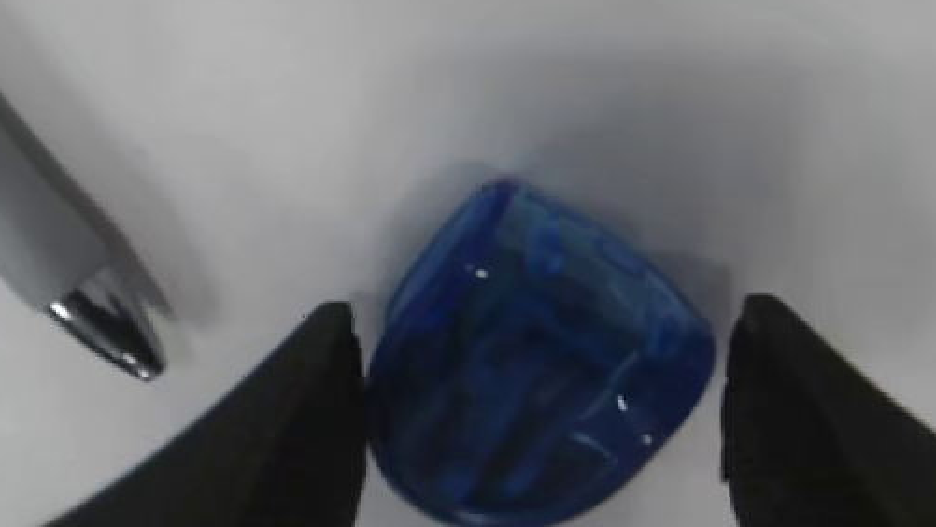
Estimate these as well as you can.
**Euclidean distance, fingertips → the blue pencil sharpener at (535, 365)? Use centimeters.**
1.1 centimeters

